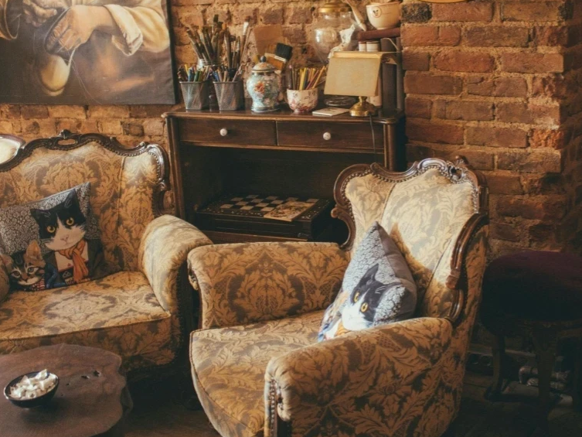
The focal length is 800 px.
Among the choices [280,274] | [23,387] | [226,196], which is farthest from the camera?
[226,196]

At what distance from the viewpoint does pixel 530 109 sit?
2735 mm

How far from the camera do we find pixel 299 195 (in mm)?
3612

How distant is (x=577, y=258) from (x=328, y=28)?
130 centimetres

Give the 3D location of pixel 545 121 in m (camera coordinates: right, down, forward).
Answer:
(0.87, -0.33, 2.72)

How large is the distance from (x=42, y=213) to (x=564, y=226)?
1.91 meters

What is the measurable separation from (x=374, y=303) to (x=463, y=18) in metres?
1.17

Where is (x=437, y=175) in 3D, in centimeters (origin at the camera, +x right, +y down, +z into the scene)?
(45, -13, 246)

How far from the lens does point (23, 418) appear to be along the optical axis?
2.03m

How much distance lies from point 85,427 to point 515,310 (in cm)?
132

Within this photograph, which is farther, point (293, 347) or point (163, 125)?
point (163, 125)

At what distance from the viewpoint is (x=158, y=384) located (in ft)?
9.88

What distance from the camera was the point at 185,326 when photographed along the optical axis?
2.75 m

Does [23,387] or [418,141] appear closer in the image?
[23,387]

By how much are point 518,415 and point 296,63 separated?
172 cm

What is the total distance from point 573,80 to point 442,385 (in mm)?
1288

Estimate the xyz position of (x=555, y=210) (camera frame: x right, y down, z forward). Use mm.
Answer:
(933, -27, 2824)

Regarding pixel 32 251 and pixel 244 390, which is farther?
pixel 32 251

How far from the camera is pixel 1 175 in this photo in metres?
3.09

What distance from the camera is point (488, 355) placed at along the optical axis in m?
3.01

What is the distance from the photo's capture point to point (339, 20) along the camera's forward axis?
10.3ft

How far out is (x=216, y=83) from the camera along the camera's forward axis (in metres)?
3.21

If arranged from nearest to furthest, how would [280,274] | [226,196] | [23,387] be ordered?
[23,387]
[280,274]
[226,196]
